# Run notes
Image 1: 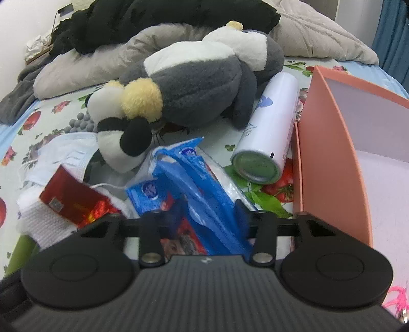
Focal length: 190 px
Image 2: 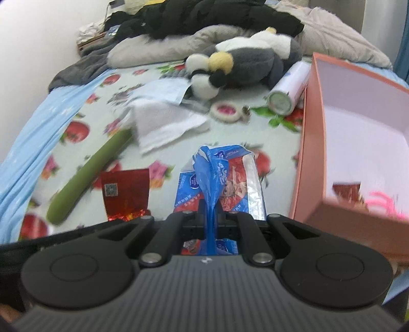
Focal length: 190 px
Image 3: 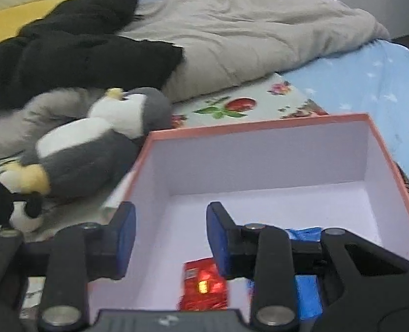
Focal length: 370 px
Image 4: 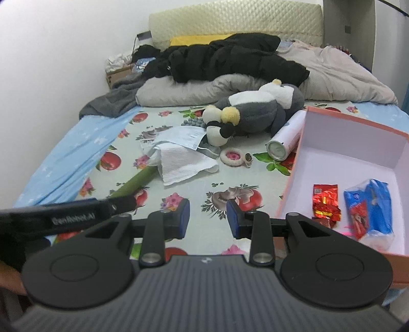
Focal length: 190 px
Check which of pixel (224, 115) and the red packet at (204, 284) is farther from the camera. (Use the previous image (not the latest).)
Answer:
Looks like pixel (224, 115).
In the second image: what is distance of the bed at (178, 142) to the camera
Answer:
Close to 0.335 m.
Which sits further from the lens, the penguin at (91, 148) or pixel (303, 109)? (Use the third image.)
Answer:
My answer is pixel (303, 109).
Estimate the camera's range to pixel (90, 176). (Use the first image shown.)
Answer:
It's roughly 0.200 m from the lens.
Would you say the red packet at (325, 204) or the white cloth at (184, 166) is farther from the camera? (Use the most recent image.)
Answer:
The white cloth lies farther out.
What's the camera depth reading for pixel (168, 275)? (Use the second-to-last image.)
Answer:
Close to 0.447 m.
